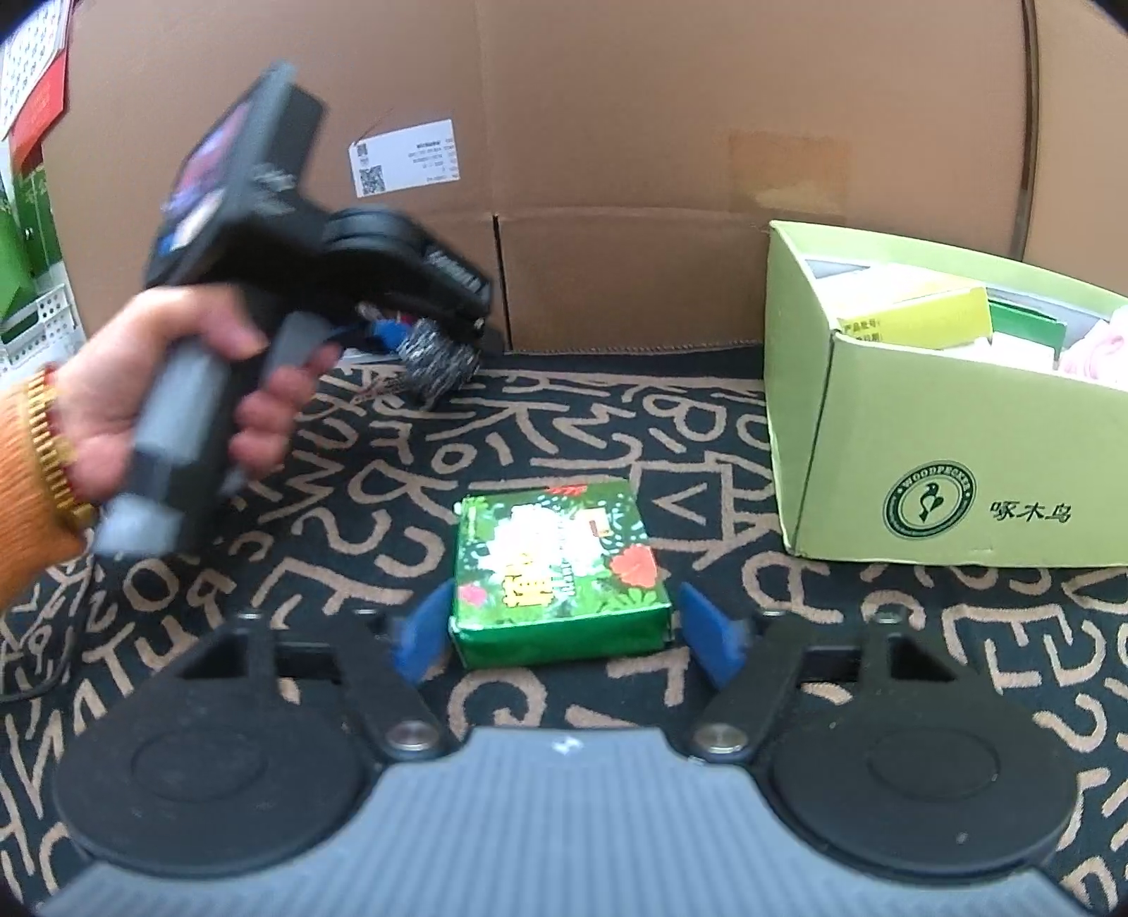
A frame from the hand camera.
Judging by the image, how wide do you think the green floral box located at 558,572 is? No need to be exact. Roughly 5 cm
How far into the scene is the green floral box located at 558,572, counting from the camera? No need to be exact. Roughly 14 cm
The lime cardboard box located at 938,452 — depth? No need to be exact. Roughly 13 cm
